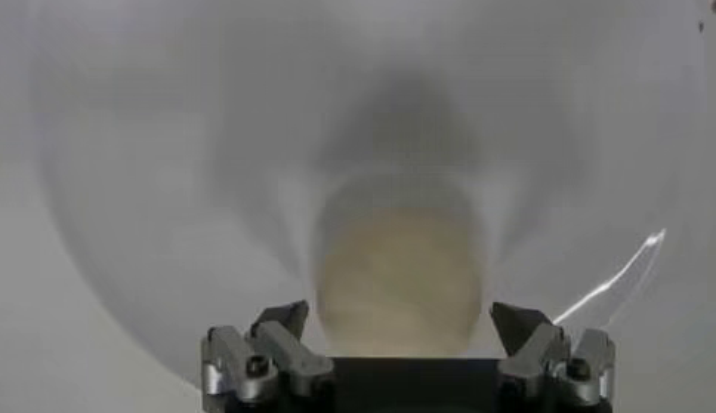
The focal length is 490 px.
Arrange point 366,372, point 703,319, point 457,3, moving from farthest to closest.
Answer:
point 703,319, point 457,3, point 366,372

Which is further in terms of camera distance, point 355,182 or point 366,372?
point 355,182

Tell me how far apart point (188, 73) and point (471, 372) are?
188mm

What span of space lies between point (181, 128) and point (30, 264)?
0.334ft

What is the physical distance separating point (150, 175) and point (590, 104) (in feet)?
0.757

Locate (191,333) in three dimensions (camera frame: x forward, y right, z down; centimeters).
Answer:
(25.2, -8.5, 6.5)

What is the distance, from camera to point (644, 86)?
9.94 inches

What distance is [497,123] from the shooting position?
25.2cm

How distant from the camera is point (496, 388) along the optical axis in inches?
5.96

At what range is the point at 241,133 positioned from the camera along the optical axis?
24.5 centimetres

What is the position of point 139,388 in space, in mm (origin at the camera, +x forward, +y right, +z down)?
(256, -112, 94)

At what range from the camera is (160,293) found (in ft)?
0.817

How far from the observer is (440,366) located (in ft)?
0.535

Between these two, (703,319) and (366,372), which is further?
(703,319)

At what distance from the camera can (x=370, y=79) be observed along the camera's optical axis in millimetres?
246

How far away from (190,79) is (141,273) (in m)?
0.100

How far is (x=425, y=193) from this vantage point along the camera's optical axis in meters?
0.252

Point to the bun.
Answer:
[395, 280]
